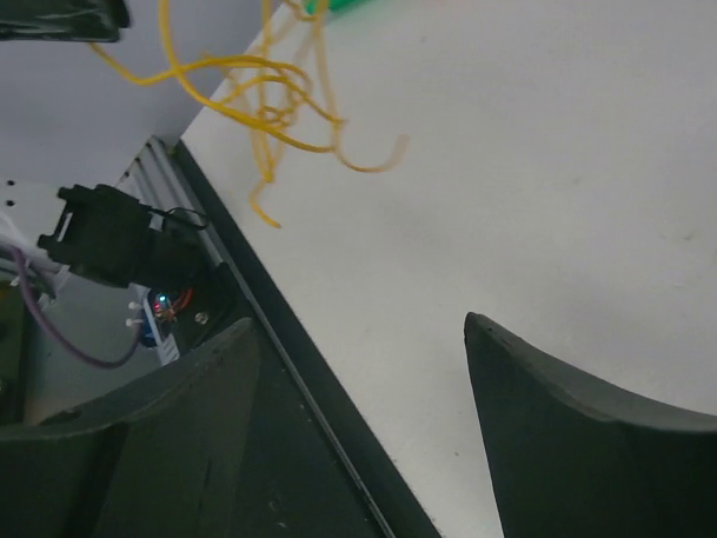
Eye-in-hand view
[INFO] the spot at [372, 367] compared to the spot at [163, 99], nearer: the spot at [372, 367]
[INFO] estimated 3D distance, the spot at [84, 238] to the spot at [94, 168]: 374 mm
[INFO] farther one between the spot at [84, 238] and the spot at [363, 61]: the spot at [363, 61]
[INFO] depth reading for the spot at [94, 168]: 716 mm
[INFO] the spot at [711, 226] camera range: 253 mm
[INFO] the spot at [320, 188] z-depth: 457 mm
